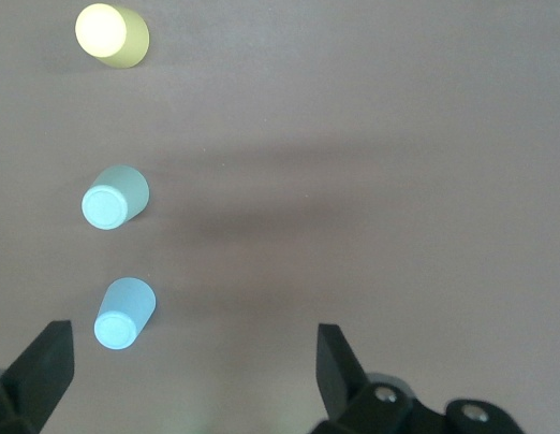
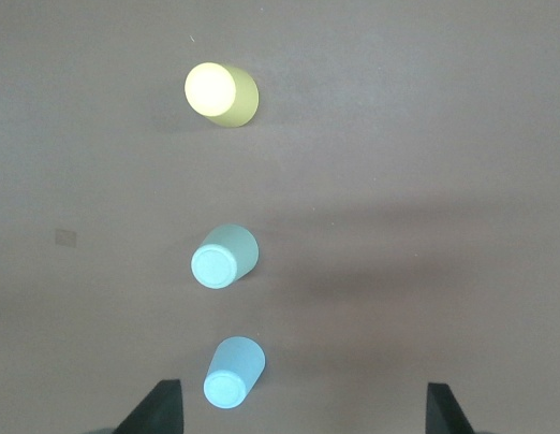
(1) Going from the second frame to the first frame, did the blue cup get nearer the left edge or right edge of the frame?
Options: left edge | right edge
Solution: left edge
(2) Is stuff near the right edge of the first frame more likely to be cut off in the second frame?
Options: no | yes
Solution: yes
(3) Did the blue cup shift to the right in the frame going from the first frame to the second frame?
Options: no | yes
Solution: yes
